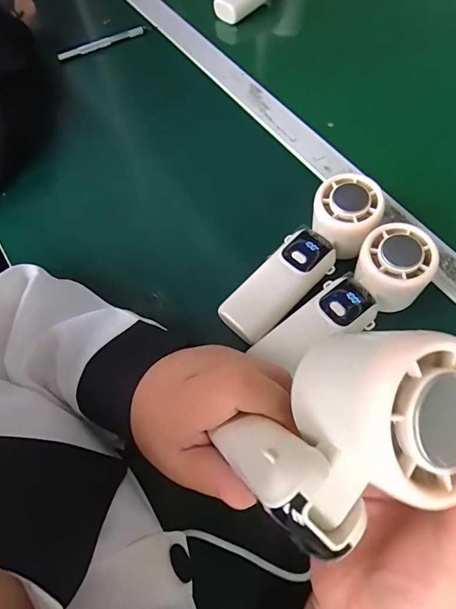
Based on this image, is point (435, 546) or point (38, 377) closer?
point (435, 546)

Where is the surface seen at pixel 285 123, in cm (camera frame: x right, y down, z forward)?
(6.5, -20.3, 44.2)

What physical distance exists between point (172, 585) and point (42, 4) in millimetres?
622

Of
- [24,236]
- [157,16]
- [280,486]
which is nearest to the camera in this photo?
[280,486]

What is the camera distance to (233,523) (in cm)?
24.2

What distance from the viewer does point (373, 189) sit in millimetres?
323

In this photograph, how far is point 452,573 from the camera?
13.1 centimetres

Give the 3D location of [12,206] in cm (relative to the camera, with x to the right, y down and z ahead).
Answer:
(-22.8, -10.4, 42.9)

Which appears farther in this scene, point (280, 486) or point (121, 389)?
point (121, 389)

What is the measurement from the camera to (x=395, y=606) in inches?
5.63

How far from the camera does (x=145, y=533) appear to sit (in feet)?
0.695

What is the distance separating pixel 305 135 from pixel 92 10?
1.189 feet

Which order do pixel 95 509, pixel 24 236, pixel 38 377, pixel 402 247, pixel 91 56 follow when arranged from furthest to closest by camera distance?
pixel 91 56, pixel 24 236, pixel 402 247, pixel 38 377, pixel 95 509

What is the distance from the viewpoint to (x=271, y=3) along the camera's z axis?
0.590 m

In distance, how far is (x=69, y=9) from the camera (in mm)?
526

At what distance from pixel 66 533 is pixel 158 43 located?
585 mm

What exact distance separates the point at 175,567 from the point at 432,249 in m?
0.268

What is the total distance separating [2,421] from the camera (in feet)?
0.687

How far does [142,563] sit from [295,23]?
717mm

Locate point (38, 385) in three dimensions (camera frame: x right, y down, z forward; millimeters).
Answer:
(-115, 49, 246)

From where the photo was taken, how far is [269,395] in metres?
0.168

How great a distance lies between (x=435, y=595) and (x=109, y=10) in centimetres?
69.6

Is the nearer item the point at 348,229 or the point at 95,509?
the point at 95,509
